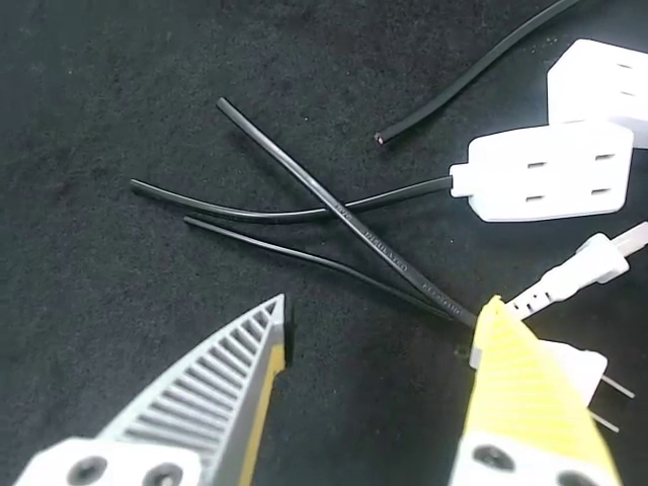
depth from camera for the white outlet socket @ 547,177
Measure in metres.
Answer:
0.156 m
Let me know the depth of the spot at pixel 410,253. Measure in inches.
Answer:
6.8 in
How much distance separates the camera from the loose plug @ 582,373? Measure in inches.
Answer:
5.8 in
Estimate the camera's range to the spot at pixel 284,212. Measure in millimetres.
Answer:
180 mm
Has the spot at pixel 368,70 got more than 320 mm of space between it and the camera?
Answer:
no
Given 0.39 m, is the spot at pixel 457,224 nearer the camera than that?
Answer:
yes
